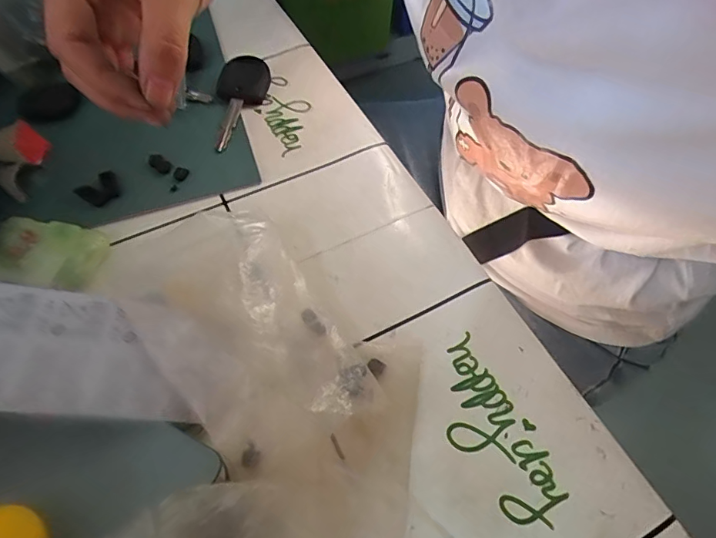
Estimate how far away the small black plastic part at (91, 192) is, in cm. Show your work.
Edge pixels: (79, 197), (116, 174)
True size ≈ 2.4 cm
Size in the image = √((116 − 79)² + (197 − 174)²) = 44 px
Focal length ≈ 460 px
Distance = focal length × true size ÷ size in the image = 460 × 2.4 ÷ 44 = 25.1 cm
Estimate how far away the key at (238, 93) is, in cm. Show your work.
Edge pixels: (253, 55), (220, 153)
True size ≈ 6.6 cm
Size in the image = √((253 − 220)² + (153 − 55)²) = 103 px
Distance = focal length × true size ÷ size in the image = 460 × 6.6 ÷ 103 = 29.5 cm
